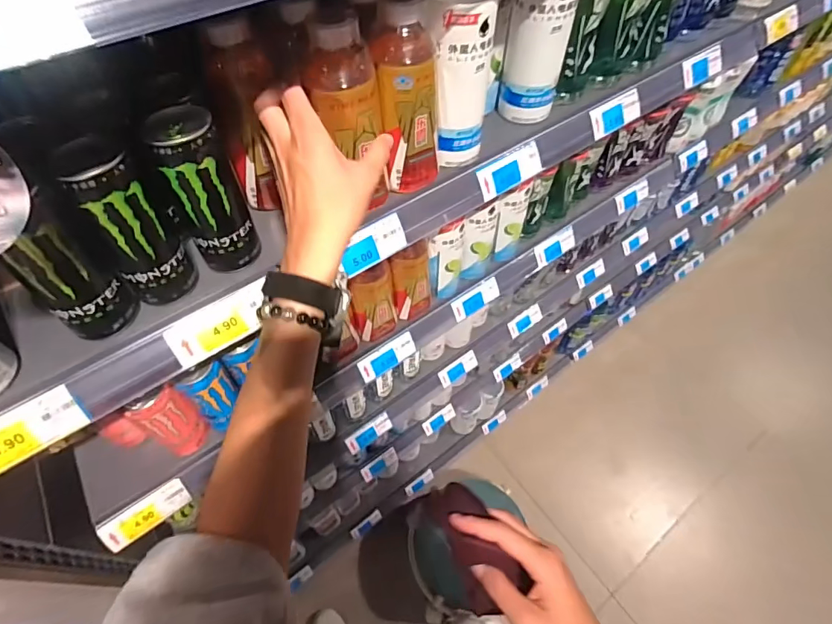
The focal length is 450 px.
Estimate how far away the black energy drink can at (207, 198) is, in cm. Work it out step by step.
Edges: (166, 107), (234, 271)
Real size ≈ 15.5 cm
Size in the image = √((234 − 166)² + (271 − 107)²) = 178 px
Distance from the camera = focal length × real size / size in the image = 450 × 15.5 / 178 = 39.2 cm
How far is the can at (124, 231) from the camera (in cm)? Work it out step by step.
Edges: (75, 139), (178, 299)
Real size ≈ 15.7 cm
Size in the image = √((178 − 75)² + (299 − 139)²) = 190 px
Distance from the camera = focal length × real size / size in the image = 450 × 15.7 / 190 = 37.2 cm
